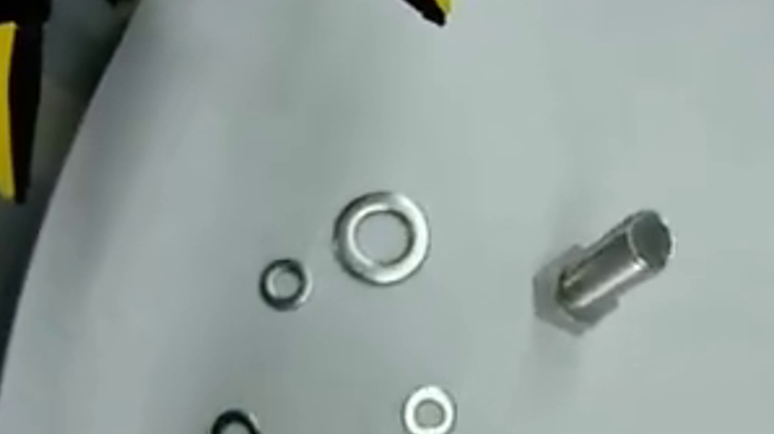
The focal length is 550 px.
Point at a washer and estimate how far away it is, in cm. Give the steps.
Position in the image: (383, 204)
Edges: (336, 239), (427, 239)
Size in pixels = 427 - 336 = 91 px
Real size ≈ 3.4 cm
Distance from the camera = focal length * real size / size in pixels = 550 * 3.4 / 91 = 20.5 cm
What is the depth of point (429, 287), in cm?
20.6
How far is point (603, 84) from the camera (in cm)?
23.4
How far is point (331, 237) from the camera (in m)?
0.21
